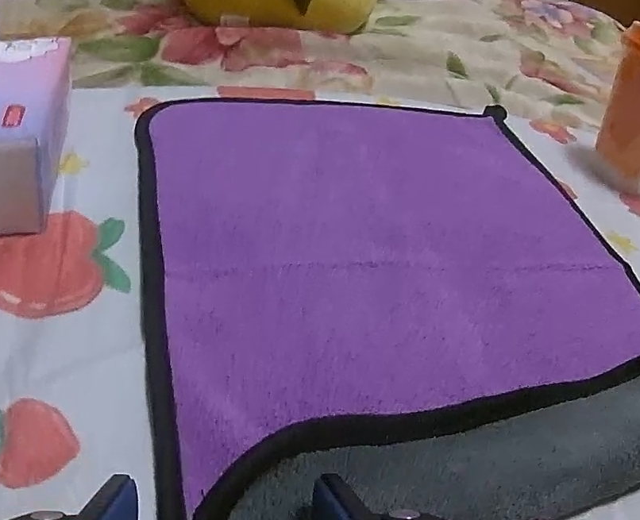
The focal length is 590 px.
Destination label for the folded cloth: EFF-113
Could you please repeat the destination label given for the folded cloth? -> The destination label for the folded cloth is EFF-113.
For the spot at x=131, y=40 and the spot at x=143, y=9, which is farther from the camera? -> Between the spot at x=131, y=40 and the spot at x=143, y=9, the greater distance from the camera belongs to the spot at x=143, y=9.
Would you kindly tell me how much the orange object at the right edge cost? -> Sorry, the photo can't show that.
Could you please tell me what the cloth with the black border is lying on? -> It is lying on a white cover printed with fruit and flowers.
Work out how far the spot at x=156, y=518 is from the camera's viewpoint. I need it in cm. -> The z-distance from the camera to the spot at x=156, y=518 is 17cm.
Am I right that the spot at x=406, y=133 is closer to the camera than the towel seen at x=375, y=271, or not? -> no
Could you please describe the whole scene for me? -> A purple cloth with a black edge is spread out on a white printed cover, with its near edge folded over to show a grey underside. A pink and lilac box stands to the left, an orange object is at the right edge, and part of a yellow object is at the top. Behind them is a floral fabric, and the dark tips of a gripper show at the bottom.
